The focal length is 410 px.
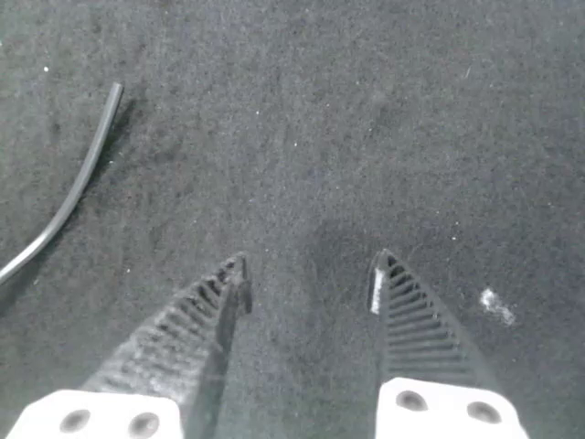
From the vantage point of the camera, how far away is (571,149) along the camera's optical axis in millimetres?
146

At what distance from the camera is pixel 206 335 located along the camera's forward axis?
3.57 inches

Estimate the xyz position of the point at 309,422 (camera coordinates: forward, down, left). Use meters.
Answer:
(0.148, 0.074, -0.008)

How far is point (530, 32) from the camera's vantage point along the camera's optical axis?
149mm

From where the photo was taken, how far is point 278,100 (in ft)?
0.509

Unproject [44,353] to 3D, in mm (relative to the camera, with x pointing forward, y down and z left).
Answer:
(157, 53, 92)

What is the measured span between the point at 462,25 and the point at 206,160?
10.6 cm

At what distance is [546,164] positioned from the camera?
0.147 m

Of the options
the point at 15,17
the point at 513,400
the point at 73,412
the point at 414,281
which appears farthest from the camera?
the point at 15,17

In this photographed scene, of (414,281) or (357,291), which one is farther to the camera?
(357,291)

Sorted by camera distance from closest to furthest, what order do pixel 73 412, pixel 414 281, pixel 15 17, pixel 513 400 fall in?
pixel 73 412 → pixel 414 281 → pixel 513 400 → pixel 15 17

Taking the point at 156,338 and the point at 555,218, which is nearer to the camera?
the point at 156,338

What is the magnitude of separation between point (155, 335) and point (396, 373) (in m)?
0.052

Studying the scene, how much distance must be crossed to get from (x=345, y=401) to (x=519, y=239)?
84mm

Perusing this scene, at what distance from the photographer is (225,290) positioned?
10.5 centimetres

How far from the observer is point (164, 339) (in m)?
0.089

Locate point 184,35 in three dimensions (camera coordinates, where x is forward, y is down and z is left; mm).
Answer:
(159, -68, 39)

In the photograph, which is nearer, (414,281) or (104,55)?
(414,281)

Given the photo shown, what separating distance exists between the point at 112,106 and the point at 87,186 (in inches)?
1.26

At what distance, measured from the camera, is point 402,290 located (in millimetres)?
114

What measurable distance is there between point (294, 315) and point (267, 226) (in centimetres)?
3.4

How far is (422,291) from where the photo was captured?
112mm
